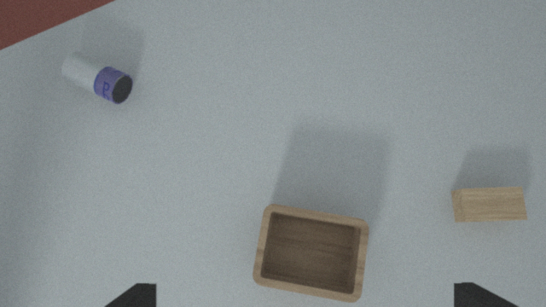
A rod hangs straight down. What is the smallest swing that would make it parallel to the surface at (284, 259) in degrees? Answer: around 90°
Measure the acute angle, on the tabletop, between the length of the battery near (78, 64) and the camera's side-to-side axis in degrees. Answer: around 26°
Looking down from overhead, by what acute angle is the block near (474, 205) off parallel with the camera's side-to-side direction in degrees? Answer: around 2°
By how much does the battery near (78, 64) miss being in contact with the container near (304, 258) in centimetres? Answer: around 19 centimeters
